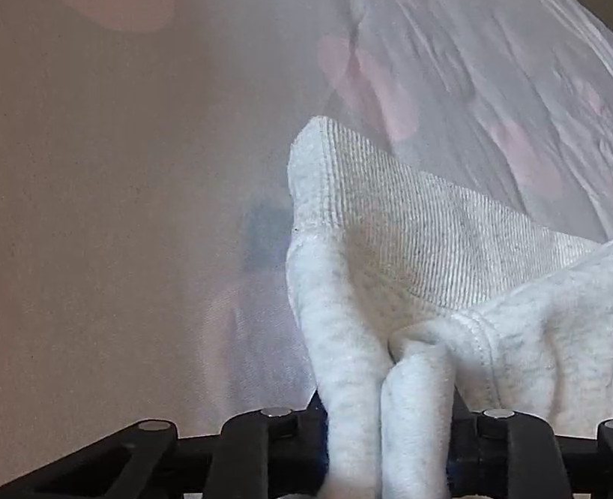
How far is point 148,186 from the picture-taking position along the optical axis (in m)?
0.186

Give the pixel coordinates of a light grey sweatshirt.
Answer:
(538, 311)

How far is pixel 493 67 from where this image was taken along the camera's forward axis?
17.45 inches

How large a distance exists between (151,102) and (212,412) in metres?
0.118

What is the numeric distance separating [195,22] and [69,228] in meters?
0.131

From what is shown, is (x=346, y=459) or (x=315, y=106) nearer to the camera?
(x=346, y=459)

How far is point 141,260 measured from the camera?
0.560ft

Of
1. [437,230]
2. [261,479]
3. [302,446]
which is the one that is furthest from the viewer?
[437,230]

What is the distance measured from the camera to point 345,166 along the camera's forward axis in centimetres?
19.1

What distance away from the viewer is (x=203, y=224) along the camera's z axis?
191 mm

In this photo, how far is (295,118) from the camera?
0.250m

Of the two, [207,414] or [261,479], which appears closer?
[261,479]

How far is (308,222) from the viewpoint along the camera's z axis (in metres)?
0.176

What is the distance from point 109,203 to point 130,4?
0.109 m

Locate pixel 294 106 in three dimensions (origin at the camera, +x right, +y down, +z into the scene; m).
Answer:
(-0.006, -0.066, 0.253)

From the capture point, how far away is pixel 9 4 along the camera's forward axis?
0.613ft

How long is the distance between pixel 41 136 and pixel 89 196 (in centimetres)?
2.8

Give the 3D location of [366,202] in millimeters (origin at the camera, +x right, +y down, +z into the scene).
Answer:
(20, -16, 190)
